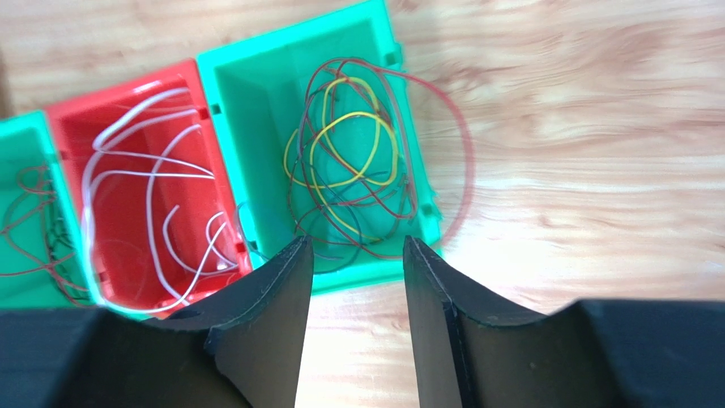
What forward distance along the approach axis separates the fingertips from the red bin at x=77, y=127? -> 12.1 centimeters
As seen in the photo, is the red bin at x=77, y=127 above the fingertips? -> yes
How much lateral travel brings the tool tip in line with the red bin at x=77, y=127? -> left 19.8 centimeters
